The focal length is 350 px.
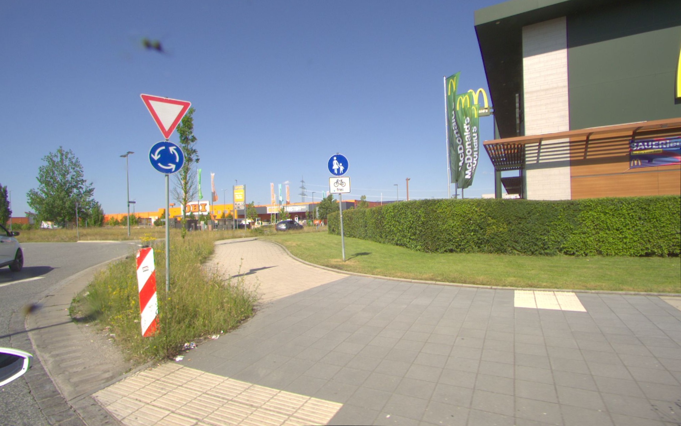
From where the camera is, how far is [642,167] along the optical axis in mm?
13041

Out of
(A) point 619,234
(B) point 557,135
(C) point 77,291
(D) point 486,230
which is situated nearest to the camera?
(C) point 77,291

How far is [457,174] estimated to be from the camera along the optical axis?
2313cm

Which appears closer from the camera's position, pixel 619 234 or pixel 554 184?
pixel 619 234

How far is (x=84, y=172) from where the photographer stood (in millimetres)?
45786

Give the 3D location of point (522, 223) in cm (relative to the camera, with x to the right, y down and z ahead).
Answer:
(510, 10, 978)

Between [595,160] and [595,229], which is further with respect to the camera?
[595,160]

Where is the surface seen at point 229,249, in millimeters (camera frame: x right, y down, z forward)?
(-4908, 1281, 15297)

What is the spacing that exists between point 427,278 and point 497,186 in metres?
51.2

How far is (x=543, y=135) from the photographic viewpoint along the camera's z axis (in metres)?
13.6

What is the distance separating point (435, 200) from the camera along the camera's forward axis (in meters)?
11.2

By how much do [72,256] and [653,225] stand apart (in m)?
18.5

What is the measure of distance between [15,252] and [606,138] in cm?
1985

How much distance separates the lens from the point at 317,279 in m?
7.68

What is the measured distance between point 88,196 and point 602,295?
2160 inches

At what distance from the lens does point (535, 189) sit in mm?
14672

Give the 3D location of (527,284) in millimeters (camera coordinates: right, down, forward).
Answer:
(3388, 1138, 6309)

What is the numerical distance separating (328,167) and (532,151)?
994cm

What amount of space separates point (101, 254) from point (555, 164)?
18623 millimetres

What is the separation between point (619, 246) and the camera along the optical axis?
8662mm

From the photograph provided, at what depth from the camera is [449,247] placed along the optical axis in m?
10.9

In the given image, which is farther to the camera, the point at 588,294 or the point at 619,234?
the point at 619,234

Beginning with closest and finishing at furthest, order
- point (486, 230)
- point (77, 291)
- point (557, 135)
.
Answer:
point (77, 291) → point (486, 230) → point (557, 135)
